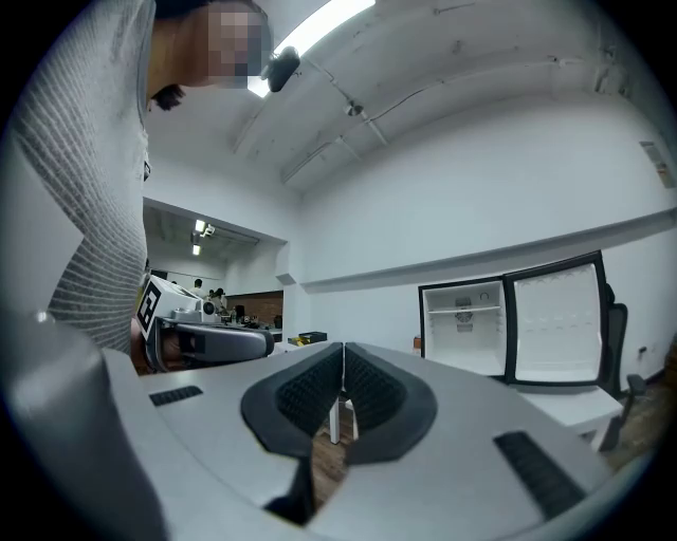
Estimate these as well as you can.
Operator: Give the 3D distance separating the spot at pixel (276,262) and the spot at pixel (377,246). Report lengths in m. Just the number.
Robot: 1.78
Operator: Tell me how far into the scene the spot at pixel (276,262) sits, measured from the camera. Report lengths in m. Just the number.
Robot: 2.59
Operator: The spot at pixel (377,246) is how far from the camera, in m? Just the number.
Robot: 1.60
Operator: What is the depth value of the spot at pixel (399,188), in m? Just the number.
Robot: 1.51
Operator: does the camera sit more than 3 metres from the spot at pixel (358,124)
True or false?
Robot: False.
